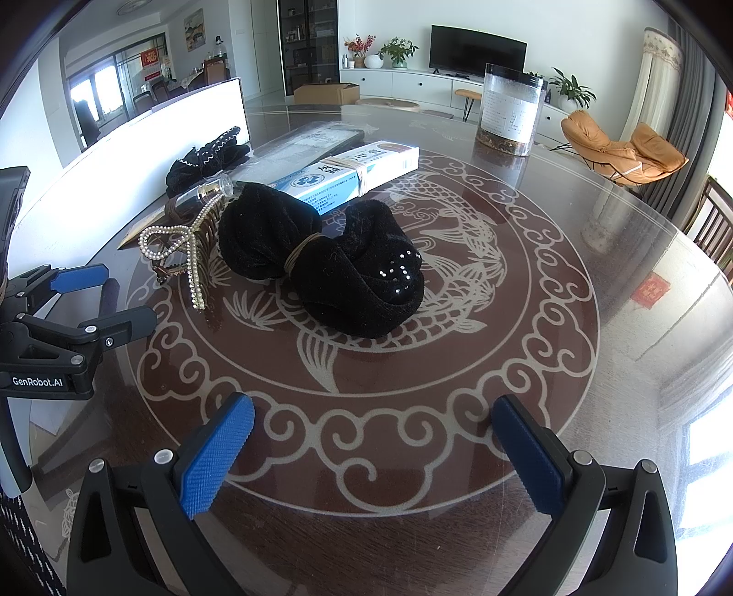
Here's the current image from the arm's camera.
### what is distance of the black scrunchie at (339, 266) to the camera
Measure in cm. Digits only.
11.6

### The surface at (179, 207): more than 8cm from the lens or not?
Yes

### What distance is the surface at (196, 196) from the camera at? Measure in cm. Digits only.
18.4

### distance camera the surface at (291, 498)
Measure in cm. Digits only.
9.0

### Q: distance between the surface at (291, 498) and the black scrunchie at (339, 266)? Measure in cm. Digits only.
9.7

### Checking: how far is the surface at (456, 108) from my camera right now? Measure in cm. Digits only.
205.5

